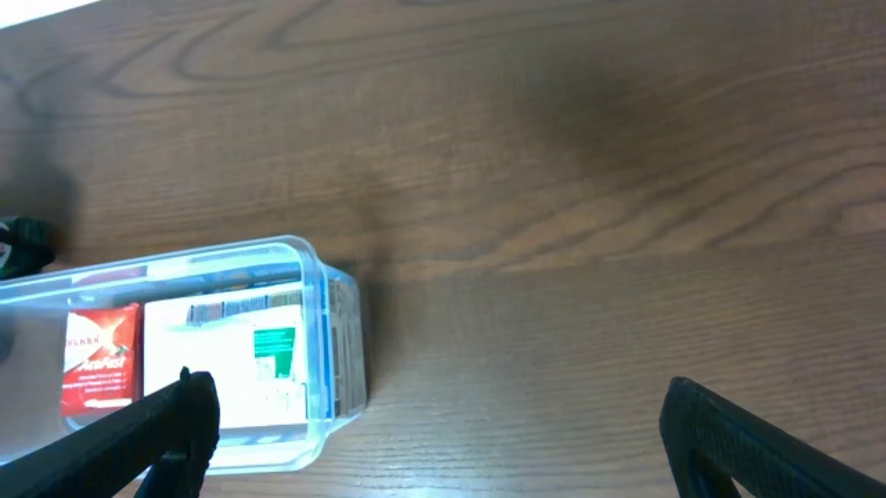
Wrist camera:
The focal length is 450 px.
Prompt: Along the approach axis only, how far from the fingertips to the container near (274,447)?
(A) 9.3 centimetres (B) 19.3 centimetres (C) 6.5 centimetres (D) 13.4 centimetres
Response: D

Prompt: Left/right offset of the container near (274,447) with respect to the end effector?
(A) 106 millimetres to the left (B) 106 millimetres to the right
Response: A

